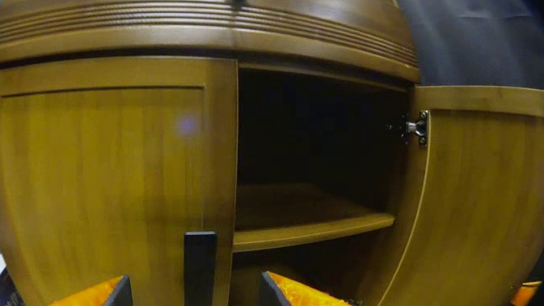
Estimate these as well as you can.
Operator: What's the 3D distance the spot near (309, 214) to point (355, 232)?
Robot: around 80 mm
Operator: Would you say point (5, 160) lies more than 300 mm from where the camera is? True or false?
Robot: false
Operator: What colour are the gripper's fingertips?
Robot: Orange and black
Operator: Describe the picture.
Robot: A gripper with two fingers faces a wooden cabinet whose right door is open, showing a dark, empty-looking space with a shelf inside.
Operator: camera-to-spot near (309, 214) minus camera-to-point (314, 229)?
Robot: around 59 mm
Operator: What's the distance from my viewpoint to point (347, 26)?
Robot: around 285 mm
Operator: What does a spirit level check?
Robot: Whether a surface is level or plumb
